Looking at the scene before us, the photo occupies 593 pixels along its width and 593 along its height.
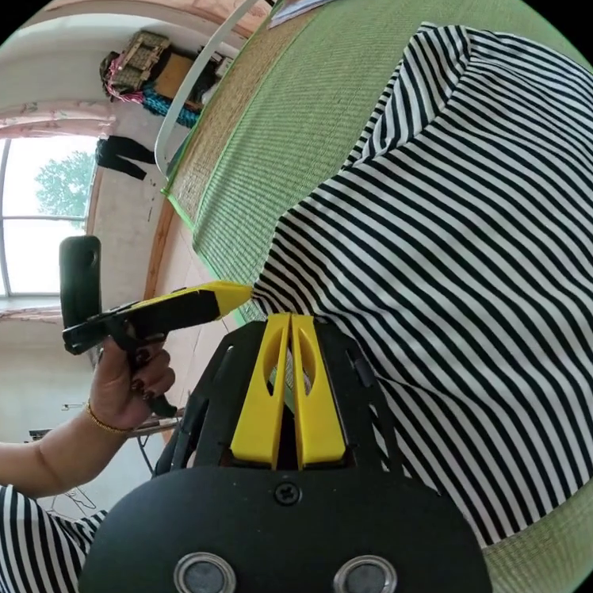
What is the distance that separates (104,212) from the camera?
193.9cm

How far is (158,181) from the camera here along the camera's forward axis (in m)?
2.155

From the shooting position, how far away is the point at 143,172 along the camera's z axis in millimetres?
1970

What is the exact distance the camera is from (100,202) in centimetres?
183.7

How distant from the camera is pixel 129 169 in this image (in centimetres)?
182.9

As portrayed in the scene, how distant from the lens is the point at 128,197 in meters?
2.026

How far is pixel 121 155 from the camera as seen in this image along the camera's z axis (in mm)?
1668
